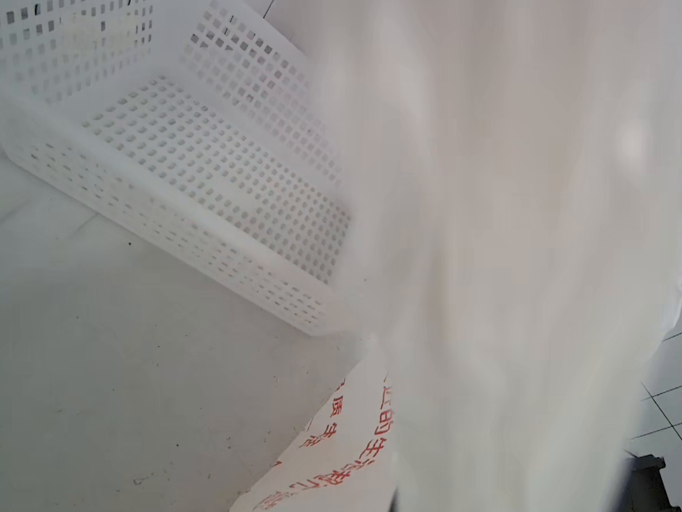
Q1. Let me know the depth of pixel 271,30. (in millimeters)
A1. 430 millimeters or so.

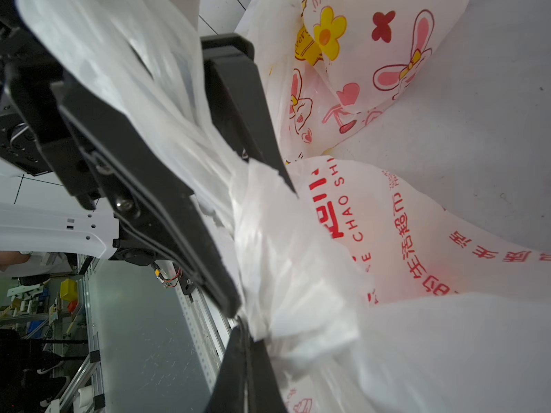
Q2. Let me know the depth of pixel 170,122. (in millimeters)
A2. 59 millimeters or so.

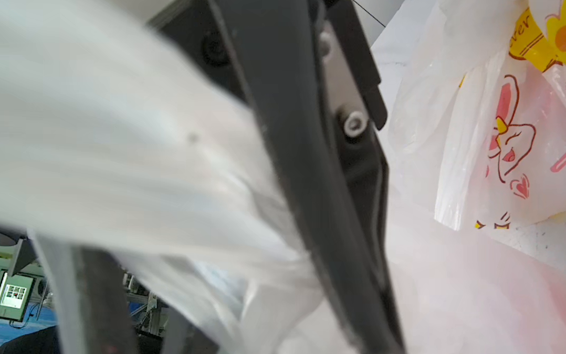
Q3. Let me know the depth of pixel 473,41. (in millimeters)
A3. 237 millimeters or so.

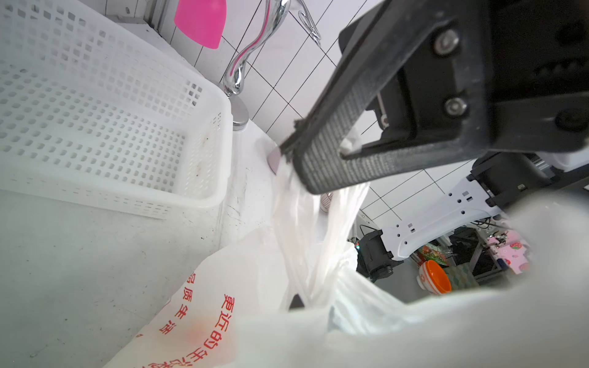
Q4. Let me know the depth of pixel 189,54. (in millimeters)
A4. 583 millimeters or so.

